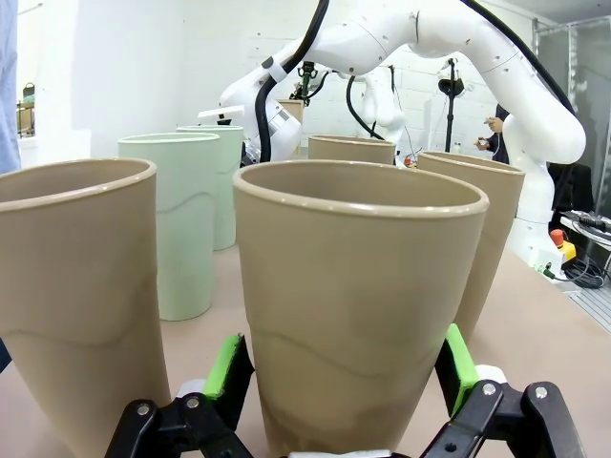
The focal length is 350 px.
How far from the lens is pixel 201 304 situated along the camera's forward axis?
307 mm

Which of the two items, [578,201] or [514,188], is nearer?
[514,188]

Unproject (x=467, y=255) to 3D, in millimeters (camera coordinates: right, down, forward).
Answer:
(42, 5, 83)

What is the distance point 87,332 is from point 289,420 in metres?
0.075

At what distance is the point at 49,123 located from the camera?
139.4cm

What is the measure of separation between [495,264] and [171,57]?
3.126 meters

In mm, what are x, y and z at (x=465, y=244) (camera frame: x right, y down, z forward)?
(40, 2, 80)

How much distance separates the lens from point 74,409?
4.03 inches

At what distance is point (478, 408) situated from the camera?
7.6 centimetres

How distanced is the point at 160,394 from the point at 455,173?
0.710 ft

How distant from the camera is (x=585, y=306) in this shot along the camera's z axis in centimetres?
59.5

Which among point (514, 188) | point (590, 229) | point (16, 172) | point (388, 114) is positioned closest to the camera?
point (16, 172)

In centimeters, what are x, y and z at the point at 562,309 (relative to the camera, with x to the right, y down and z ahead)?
(31.0, 9.0, 33.0)

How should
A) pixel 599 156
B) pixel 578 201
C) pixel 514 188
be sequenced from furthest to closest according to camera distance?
pixel 599 156, pixel 578 201, pixel 514 188

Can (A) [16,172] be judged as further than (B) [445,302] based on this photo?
Yes

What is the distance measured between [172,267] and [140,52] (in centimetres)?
244.6

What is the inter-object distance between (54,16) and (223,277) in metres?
1.887

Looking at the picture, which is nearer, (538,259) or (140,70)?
(538,259)

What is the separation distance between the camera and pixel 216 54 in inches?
118.24

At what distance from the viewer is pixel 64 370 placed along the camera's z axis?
9.5cm

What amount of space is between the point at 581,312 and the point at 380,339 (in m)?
0.406

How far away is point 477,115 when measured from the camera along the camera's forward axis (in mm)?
2991

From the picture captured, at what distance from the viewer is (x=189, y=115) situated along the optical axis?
3157mm
